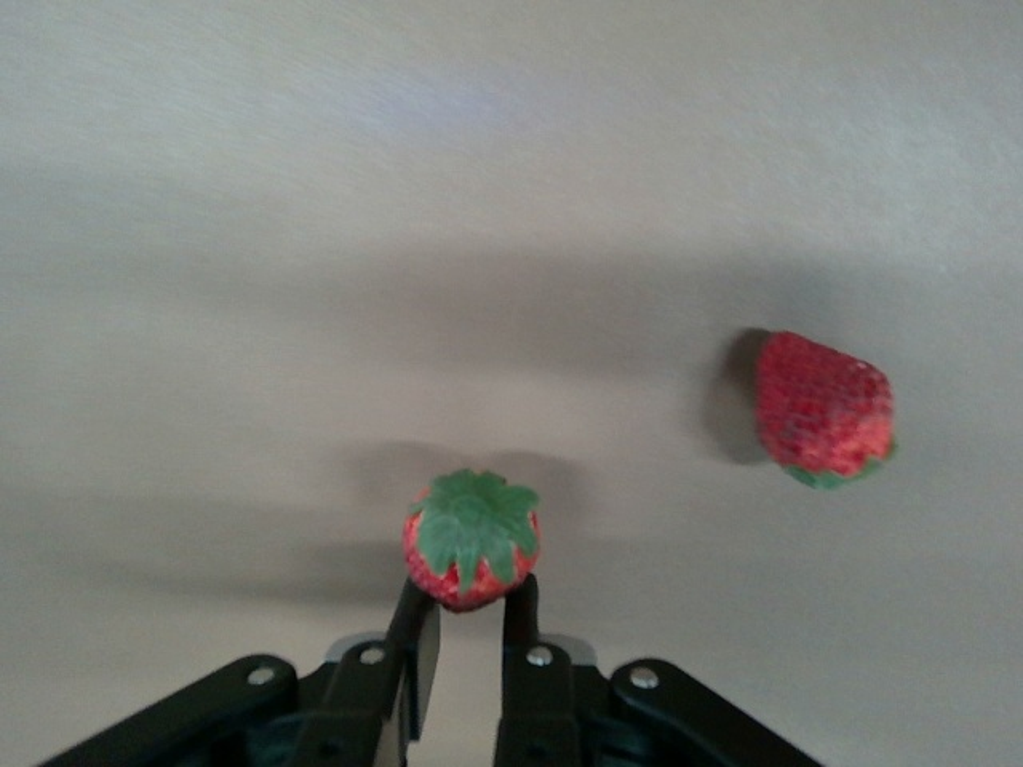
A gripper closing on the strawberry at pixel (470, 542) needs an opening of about 1.3 inches.
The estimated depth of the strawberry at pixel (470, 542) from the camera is 5.5 inches.
